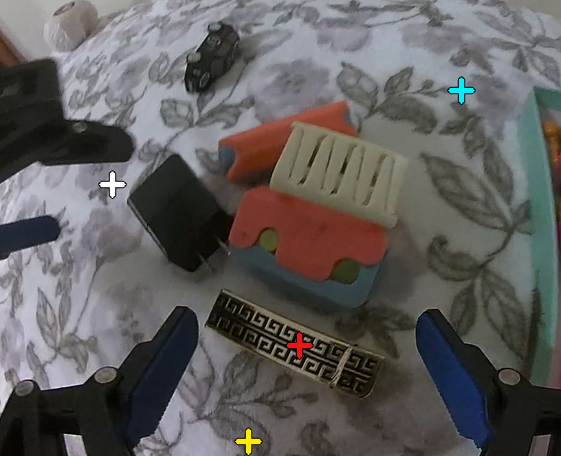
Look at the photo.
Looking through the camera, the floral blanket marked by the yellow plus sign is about 5.0 in away.
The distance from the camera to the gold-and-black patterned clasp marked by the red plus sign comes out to 5.0 in.
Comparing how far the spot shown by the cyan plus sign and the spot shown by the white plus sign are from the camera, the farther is the spot shown by the white plus sign.
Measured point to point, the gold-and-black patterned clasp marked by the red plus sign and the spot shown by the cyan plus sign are 7.2 in apart.
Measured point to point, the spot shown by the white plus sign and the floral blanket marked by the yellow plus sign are 8.1 in apart.
